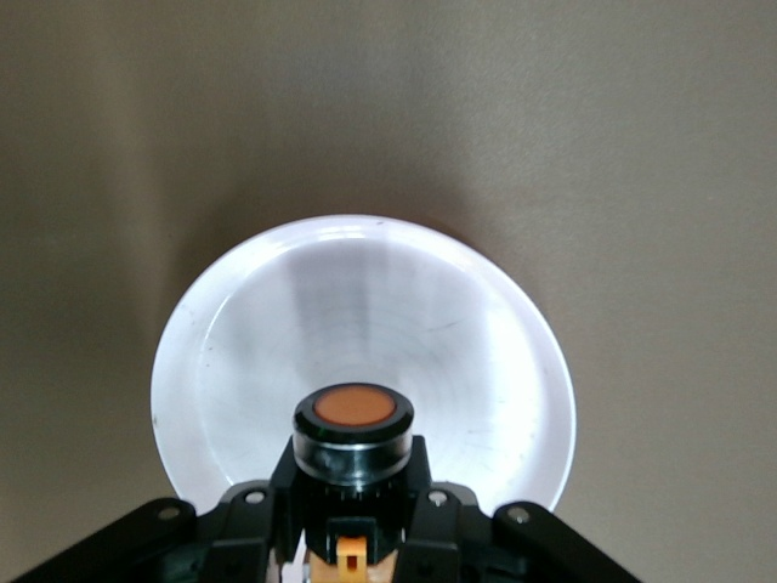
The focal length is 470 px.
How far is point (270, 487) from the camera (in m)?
0.123
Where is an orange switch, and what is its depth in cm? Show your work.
Pixel: (355, 419)
Opposite edges: (315, 405), (395, 405)
Span in pixels = 395 - 315 = 80 px
Actual span ≈ 2.4 cm
Distance = focal length × actual span / span in pixels = 470 × 2.4 / 80 = 14.1 cm
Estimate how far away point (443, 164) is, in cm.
19.4
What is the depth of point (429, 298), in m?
0.204
